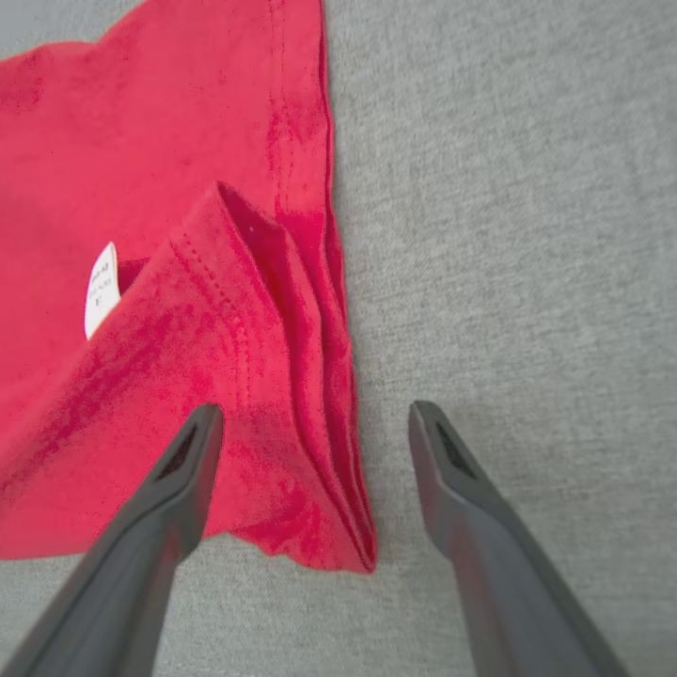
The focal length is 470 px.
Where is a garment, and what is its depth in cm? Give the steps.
Position in the image: (98, 180)
Edges: (77, 551), (89, 44)
Size in pixels = √((89 − 77)² + (551 − 44)²) = 507 px
True size ≈ 19.3 cm
Distance from the camera = focal length × true size ÷ size in pixels = 470 × 19.3 ÷ 507 = 17.9 cm
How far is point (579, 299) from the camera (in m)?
0.099
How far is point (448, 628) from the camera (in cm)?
10.4
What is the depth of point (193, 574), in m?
0.139
